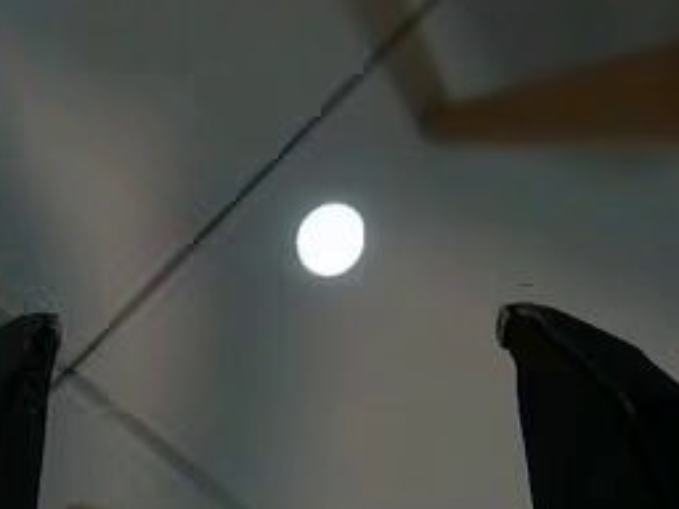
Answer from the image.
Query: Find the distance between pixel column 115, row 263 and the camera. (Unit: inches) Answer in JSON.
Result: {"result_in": 26.6}
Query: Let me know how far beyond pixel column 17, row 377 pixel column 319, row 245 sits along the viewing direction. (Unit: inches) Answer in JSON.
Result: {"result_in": 24.9}
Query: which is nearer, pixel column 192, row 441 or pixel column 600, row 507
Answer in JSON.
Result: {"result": "pixel column 600, row 507"}
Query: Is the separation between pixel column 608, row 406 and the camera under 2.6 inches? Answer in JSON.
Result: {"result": false}
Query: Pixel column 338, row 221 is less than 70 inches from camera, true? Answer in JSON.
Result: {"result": true}
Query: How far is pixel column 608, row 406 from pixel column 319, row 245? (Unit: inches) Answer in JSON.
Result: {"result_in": 24.8}
